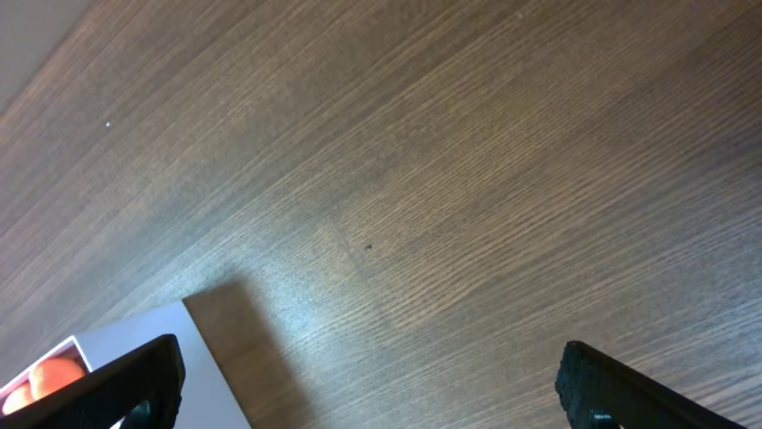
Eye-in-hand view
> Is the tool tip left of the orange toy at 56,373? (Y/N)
N
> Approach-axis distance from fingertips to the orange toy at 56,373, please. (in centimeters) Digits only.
12.2
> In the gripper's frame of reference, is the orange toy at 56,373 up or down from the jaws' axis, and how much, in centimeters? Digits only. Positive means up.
-14.1
